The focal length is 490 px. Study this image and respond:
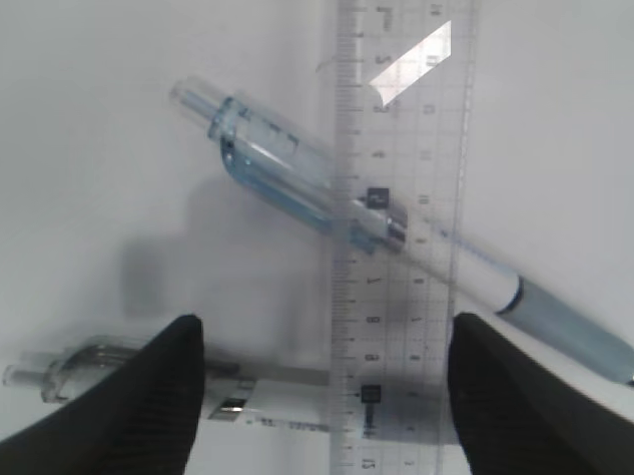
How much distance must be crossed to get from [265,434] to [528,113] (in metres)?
0.109

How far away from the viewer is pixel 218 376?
0.432ft

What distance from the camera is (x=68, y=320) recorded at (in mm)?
131

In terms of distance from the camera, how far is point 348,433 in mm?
125

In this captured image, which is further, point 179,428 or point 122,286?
point 122,286

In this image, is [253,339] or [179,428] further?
[253,339]

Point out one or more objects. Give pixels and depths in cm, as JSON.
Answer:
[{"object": "ruler", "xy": [406, 176], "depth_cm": 10.8}]

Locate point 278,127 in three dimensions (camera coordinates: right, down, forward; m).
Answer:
(-0.009, -0.025, 0.113)

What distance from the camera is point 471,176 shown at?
12.0 centimetres

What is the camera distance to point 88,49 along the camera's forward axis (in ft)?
0.367

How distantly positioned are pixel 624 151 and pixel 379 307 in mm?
70

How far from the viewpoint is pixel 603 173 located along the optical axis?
121mm

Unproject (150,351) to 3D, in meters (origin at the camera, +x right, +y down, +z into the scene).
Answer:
(-0.033, 0.023, 0.099)

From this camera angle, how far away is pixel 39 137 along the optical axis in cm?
11.7

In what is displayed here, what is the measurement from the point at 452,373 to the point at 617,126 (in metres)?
0.070

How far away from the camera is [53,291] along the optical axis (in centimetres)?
12.9

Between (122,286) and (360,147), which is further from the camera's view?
(122,286)
